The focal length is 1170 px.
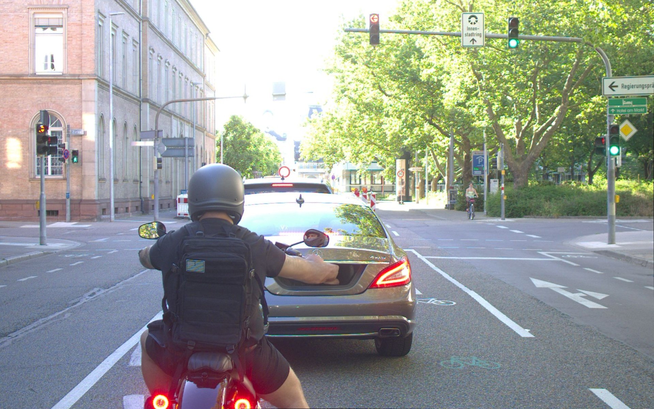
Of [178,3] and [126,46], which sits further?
[178,3]

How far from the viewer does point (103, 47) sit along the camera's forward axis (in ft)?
158

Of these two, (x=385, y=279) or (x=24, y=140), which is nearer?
(x=385, y=279)

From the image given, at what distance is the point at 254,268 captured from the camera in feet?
16.3

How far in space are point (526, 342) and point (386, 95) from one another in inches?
2611

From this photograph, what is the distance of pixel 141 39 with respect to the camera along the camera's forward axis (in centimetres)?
5777

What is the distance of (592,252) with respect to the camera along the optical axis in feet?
91.0

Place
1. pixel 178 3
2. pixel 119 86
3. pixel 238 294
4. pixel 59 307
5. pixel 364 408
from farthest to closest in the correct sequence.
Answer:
pixel 178 3 → pixel 119 86 → pixel 59 307 → pixel 364 408 → pixel 238 294

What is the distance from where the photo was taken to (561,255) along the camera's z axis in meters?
26.3

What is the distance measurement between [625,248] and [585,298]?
1311 centimetres

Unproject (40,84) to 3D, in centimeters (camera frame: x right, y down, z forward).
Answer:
(-1177, -478, 4830)

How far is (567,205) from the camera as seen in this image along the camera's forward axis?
175ft

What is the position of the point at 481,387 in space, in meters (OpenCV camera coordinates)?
(1.20, 1.42, 8.92)

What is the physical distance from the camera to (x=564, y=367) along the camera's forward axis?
990 cm

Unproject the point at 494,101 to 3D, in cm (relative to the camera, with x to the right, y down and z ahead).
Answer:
(809, -466, 5554)

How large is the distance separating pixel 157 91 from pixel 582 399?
53.9 metres

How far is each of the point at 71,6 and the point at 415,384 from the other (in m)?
41.9

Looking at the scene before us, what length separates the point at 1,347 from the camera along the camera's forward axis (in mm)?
11365

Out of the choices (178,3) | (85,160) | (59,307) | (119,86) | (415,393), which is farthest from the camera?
(178,3)

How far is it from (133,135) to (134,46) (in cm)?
451

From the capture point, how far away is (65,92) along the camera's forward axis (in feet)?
159

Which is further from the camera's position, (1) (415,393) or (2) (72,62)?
(2) (72,62)

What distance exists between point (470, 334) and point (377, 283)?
301 cm
